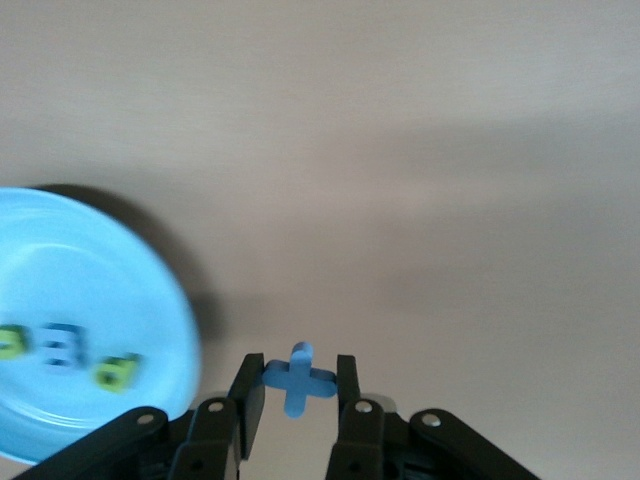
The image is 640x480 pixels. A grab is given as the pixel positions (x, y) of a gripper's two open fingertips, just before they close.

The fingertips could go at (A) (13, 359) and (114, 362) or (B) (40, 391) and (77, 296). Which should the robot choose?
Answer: B

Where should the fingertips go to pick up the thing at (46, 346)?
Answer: [[49, 302], [72, 391]]

